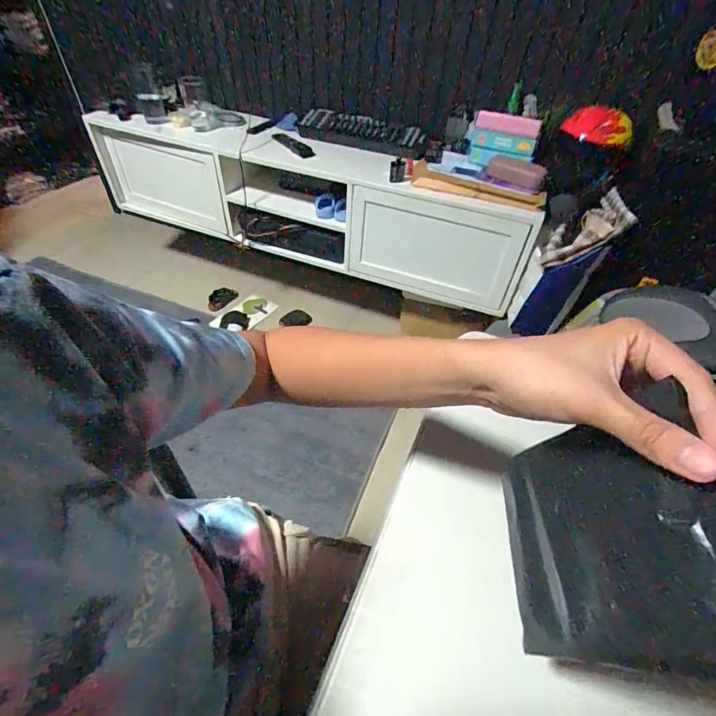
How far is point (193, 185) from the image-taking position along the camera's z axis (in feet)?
4.73

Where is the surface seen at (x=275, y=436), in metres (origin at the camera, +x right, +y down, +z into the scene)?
(-0.268, 0.256, 1.280)

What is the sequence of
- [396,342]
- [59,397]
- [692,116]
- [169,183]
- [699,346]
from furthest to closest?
[169,183] > [692,116] > [699,346] > [396,342] > [59,397]

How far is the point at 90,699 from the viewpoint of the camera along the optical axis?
21.3 centimetres

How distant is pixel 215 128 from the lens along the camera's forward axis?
1416mm

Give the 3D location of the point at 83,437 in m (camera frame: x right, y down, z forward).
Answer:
(-0.144, 0.042, 0.207)

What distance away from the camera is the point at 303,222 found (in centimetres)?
139.1

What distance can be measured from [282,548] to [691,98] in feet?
4.60

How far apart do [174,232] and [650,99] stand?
74.07 inches

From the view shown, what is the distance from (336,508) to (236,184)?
3.754ft

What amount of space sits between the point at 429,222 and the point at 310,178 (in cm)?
41.6

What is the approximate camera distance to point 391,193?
3.956 ft

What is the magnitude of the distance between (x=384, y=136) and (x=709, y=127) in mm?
923

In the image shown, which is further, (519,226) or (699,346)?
(519,226)

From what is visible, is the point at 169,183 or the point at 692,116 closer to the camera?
the point at 692,116

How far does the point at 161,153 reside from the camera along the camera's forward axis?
1.39 m

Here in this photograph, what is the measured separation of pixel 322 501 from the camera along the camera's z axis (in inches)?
45.55

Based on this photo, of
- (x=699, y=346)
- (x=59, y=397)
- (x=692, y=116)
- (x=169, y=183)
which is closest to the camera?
(x=59, y=397)

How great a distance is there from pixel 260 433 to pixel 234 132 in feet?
3.47

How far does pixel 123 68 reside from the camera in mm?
1271

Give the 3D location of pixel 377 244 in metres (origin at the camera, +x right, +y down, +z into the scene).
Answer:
(0.065, -0.380, 1.311)

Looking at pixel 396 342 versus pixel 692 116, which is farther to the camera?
pixel 692 116

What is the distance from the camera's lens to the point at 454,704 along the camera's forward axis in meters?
0.29
